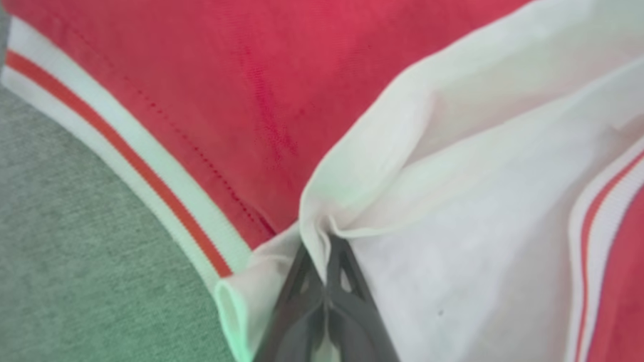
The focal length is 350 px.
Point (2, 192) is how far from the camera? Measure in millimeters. I'd say 111 mm.
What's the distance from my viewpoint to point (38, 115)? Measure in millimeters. That's 112 mm.
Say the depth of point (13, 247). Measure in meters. Roughly 0.110 m.
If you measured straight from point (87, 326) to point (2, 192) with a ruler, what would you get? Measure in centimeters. I get 5.1 cm.
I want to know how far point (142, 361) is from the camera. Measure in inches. Close to 4.5 in.
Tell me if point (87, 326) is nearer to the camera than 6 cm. No
